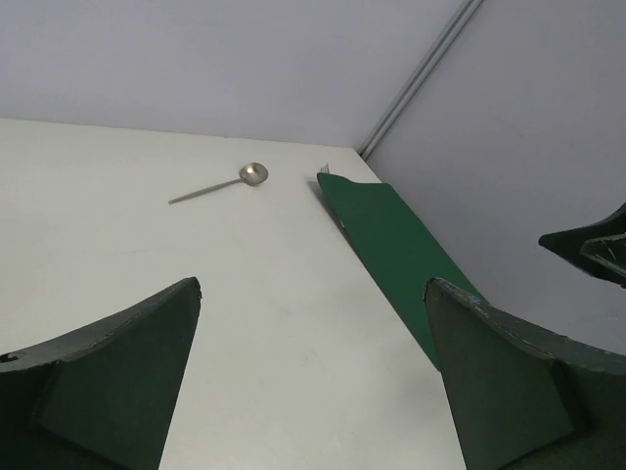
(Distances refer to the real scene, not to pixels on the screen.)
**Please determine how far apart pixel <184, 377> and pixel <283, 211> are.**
Close to 14.1 inches.

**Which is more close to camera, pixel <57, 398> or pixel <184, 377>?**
I'd say pixel <57, 398>.

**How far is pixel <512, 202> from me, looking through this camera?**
It's about 32.7 inches away.

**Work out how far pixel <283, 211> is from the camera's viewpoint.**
Maybe 27.4 inches.

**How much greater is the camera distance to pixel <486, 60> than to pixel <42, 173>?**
Something like 13.4 inches.

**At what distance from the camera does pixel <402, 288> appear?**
Roughly 28.2 inches.

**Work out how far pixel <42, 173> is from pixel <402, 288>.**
Around 23.2 inches.

